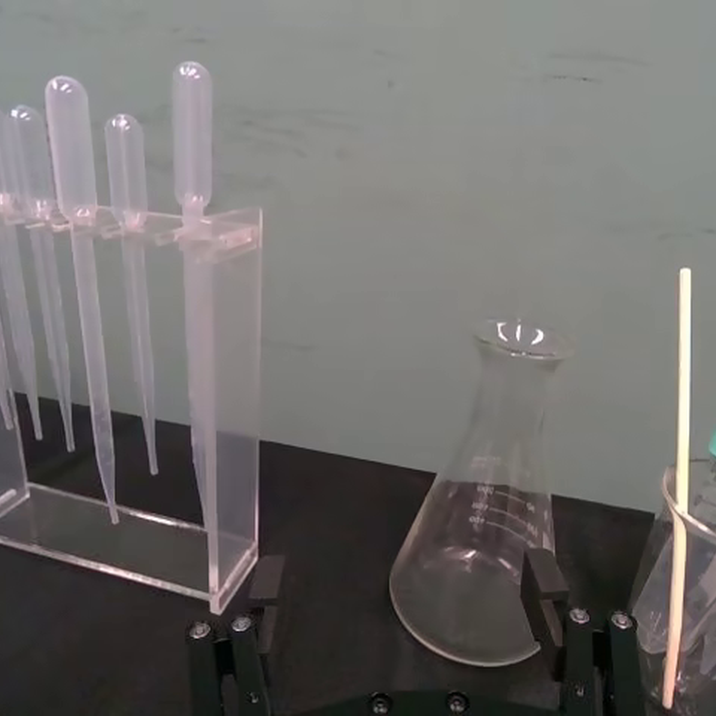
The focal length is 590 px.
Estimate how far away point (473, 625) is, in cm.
26.5
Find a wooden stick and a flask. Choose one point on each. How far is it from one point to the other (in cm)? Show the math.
Wooden stick: at (680, 476), depth: about 25.1 cm
Flask: at (484, 509), depth: about 25.3 cm
Difference across the image: about 8.6 cm
Depth difference = 25.3 - 25.1 = 0.2 cm
Straight-line distance = sqrt(difference across the image^2 + depth difference^2) = sqrt(8.6^2 + 0.2^2) = 8.6 cm
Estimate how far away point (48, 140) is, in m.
0.236
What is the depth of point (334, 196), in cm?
62.4
